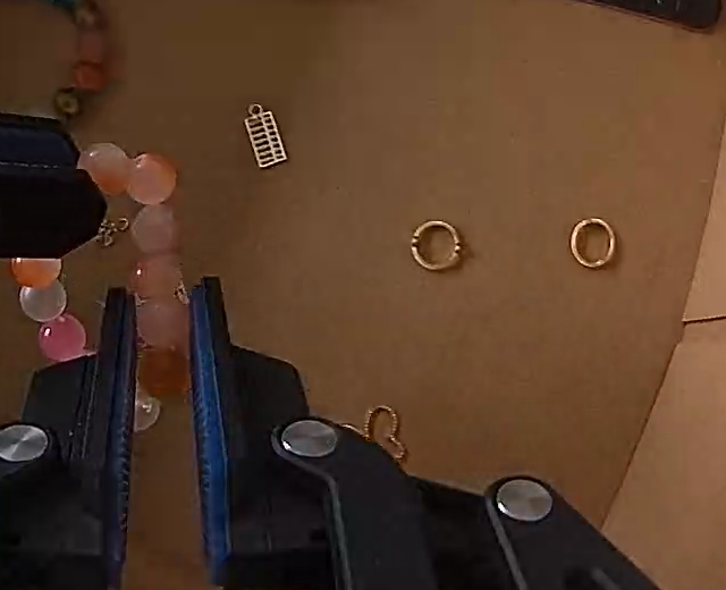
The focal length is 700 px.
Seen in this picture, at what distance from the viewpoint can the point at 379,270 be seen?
0.609 ft

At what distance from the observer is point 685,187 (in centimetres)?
18.3

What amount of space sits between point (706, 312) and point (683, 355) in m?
0.01

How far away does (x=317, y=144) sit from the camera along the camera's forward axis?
18.7cm

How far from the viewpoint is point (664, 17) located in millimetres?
184

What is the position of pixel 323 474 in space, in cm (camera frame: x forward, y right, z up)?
(8.1, -0.4, -2.1)

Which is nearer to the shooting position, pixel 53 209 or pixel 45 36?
pixel 53 209

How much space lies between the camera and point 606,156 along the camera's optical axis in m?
0.18

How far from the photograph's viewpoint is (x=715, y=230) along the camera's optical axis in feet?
0.58

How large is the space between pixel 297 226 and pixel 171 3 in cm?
7.8

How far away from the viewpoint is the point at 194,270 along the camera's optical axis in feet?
0.61

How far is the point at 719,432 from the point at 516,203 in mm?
83

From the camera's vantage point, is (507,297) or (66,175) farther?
(507,297)

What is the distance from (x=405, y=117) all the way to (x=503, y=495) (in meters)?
0.13

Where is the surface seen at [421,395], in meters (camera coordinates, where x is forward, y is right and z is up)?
(0.184, 0.016, -0.027)

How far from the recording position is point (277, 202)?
187mm

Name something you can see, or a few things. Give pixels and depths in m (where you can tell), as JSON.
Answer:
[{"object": "gold chain", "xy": [382, 428]}, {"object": "small charm", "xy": [267, 138], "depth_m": 0.188}]
